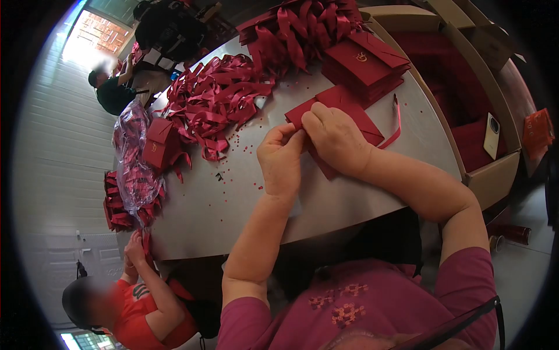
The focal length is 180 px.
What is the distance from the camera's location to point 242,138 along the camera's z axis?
40.3 cm

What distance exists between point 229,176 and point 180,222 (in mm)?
229

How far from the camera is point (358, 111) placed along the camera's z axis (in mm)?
299

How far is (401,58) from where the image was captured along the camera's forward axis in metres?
0.246

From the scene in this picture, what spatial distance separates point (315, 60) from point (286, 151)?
27.3 centimetres

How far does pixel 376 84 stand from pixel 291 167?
0.780 ft

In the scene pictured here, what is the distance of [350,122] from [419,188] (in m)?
0.150

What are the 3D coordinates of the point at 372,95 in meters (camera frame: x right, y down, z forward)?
(0.168, -0.176, 0.291)

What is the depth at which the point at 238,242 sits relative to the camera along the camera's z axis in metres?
0.296

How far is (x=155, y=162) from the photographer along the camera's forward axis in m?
0.432

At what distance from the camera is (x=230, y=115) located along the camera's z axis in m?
0.403

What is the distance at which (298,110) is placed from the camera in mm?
295

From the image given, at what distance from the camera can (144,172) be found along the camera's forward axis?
1.535ft

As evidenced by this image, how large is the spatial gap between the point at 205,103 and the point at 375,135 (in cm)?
44.8

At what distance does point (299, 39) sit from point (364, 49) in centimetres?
14.7

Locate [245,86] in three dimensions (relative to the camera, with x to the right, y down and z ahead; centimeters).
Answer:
(-10.3, -25.0, 39.3)

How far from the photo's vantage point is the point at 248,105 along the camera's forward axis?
1.240ft

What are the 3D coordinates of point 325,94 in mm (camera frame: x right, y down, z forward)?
(73, -169, 301)
